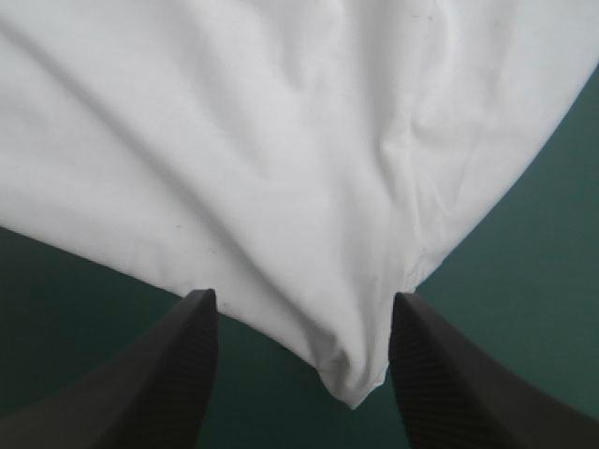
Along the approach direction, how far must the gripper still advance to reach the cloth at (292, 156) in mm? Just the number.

126

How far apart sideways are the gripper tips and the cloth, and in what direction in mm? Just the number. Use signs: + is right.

-5

